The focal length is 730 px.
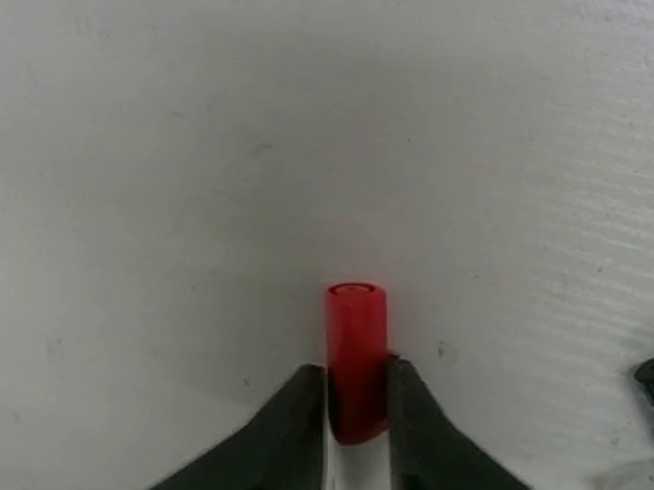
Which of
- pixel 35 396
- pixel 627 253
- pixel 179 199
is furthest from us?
pixel 35 396

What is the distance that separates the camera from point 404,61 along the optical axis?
0.442 feet

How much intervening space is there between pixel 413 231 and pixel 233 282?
40 mm

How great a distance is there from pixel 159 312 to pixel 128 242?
0.053 feet

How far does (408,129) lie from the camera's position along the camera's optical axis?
137mm

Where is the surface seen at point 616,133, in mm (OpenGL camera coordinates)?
(52, 20, -128)

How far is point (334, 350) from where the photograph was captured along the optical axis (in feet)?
0.471

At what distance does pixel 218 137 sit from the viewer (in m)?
0.147

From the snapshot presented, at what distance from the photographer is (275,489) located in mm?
84

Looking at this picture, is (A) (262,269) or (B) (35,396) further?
(B) (35,396)

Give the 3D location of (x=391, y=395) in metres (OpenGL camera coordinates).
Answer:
(0.011, -0.026, -0.127)

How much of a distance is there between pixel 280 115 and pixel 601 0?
2.42 inches

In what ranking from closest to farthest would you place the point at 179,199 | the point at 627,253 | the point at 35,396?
the point at 627,253, the point at 179,199, the point at 35,396

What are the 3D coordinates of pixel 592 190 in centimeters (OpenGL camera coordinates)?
(4.9, 1.0, -13.1)

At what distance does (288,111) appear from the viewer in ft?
0.467

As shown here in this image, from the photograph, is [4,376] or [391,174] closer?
[391,174]

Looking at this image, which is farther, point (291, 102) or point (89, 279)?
point (89, 279)

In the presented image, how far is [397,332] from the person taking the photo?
147mm

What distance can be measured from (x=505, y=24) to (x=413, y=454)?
7.8 centimetres

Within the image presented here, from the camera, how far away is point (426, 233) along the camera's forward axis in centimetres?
14.1

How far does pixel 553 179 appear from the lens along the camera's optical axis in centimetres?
13.2

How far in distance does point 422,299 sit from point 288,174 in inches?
1.43

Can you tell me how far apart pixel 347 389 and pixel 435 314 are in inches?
0.91
